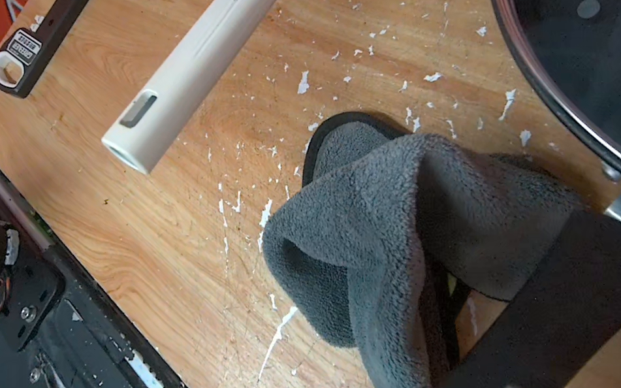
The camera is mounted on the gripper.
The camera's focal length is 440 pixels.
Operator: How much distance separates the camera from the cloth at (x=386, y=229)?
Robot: 18 cm, roughly.
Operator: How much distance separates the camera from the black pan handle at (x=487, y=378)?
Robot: 16 cm, roughly.
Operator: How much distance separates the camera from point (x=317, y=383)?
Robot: 29 cm, roughly.
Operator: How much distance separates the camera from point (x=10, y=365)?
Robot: 40 cm, roughly.
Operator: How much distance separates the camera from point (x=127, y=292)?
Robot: 37 cm, roughly.
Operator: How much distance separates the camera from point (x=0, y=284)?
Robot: 42 cm, roughly.
